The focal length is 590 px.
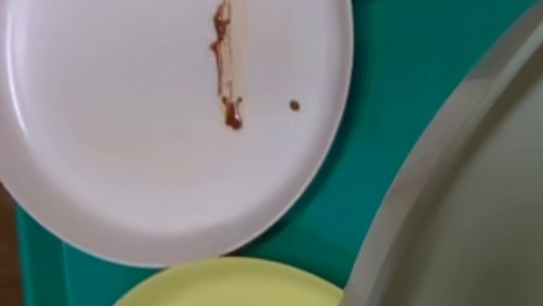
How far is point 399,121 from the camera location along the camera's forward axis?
24.4 centimetres

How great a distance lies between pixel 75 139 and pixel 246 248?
0.327 ft

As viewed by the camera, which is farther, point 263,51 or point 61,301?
point 61,301

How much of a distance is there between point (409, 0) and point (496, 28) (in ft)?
0.12

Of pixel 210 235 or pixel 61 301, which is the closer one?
pixel 210 235

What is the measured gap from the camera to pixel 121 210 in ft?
0.92

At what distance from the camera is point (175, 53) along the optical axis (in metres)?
0.28

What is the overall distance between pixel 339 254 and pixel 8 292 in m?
0.19

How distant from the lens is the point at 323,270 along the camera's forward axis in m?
0.25

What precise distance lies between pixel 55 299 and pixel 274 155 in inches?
5.55

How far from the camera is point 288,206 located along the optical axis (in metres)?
0.24

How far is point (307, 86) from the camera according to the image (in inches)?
9.77

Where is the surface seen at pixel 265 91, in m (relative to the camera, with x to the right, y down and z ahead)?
(-0.002, -0.026, 0.260)

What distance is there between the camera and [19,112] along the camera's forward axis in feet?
0.96

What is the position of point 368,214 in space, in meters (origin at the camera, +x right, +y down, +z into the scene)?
(0.041, 0.026, 0.244)

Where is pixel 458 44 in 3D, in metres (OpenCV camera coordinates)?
(0.075, -0.043, 0.237)

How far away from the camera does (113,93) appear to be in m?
0.29

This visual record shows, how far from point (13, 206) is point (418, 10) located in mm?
228

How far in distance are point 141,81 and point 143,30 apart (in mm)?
23

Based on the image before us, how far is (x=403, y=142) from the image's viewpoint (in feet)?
0.79

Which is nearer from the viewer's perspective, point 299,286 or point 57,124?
point 299,286
